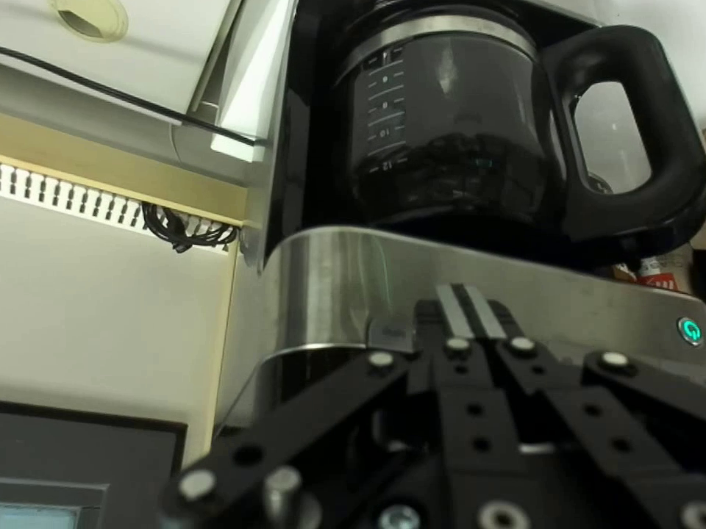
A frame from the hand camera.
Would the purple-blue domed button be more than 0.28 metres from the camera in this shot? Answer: Can't see any purple-blue domed button.
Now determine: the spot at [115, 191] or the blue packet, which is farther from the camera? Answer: Blue packet not visible.
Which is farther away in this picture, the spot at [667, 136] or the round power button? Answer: The spot at [667, 136].
